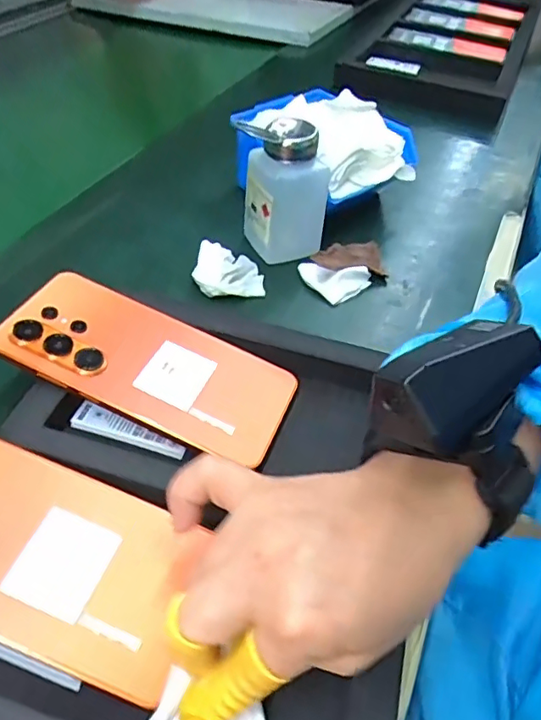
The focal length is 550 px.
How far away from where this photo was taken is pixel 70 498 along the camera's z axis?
0.870ft

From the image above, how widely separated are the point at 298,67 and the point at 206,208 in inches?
22.11

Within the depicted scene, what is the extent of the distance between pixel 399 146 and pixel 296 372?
28.4 centimetres

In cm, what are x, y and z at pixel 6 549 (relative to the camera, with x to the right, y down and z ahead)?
(-11.7, 8.4, 24.5)

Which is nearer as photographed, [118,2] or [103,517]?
[103,517]

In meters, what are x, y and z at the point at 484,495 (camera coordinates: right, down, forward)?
(0.084, 0.053, 0.216)

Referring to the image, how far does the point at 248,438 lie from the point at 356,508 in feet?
0.341

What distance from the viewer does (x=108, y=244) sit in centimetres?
54.1

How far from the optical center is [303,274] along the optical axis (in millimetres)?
451

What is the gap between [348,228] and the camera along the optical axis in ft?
1.584

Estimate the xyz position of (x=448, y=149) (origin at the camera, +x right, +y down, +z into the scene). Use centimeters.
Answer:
(20.6, -24.4, 63.9)

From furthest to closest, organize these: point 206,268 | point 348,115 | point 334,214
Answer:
point 348,115 > point 334,214 > point 206,268

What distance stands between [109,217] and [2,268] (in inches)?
4.75

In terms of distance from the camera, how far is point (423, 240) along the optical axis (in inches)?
19.72

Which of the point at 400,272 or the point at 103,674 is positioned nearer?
the point at 103,674

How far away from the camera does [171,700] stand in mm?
220

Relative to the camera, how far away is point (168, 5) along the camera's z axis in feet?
3.607

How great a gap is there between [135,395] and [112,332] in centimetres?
4.9

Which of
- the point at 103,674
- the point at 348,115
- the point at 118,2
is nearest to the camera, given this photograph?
the point at 103,674

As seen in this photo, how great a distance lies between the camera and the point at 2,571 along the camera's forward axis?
23.8cm

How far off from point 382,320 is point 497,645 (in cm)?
23.2

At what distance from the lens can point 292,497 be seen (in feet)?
0.714

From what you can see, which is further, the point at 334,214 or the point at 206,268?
the point at 334,214
